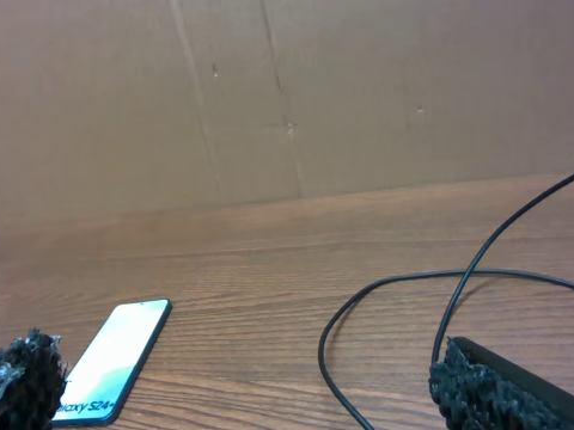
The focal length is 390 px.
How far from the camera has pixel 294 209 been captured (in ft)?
2.067

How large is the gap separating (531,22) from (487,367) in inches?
21.69

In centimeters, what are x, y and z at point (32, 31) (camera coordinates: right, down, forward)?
(-45.0, -32.6, 64.7)

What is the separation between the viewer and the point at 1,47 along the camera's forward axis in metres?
0.673

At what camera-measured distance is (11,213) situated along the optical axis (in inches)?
33.81

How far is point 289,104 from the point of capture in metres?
0.604

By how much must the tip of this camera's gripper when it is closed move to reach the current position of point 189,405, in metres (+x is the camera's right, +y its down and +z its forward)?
(-0.075, 0.127, 0.227)

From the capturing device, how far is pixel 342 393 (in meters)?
0.307

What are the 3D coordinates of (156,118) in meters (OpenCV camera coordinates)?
(-0.231, -0.170, 0.667)

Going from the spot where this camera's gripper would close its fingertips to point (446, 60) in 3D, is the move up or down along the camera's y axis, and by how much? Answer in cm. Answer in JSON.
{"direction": "up", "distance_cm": 24.0}

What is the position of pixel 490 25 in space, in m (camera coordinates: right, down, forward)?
(0.254, -0.237, 0.501)

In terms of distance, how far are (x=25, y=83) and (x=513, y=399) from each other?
2.862ft

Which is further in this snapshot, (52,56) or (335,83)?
(52,56)

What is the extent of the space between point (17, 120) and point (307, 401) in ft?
2.576

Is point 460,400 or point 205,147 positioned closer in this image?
point 460,400

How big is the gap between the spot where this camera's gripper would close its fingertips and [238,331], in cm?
31.3

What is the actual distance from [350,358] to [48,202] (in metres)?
0.768

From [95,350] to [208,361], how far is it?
0.132 meters

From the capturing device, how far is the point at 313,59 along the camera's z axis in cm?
56.7

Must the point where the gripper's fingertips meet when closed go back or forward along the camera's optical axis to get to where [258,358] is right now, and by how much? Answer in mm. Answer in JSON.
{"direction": "forward", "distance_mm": 259}

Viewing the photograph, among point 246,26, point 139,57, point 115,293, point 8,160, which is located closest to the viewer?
point 115,293

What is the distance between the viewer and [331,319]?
14.89 inches

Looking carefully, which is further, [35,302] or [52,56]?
[52,56]

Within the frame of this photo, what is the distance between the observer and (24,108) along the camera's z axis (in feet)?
2.368

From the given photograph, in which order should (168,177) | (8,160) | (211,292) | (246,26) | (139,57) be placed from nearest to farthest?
(211,292) → (246,26) → (139,57) → (168,177) → (8,160)

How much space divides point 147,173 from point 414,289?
0.530m

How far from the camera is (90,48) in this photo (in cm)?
63.8
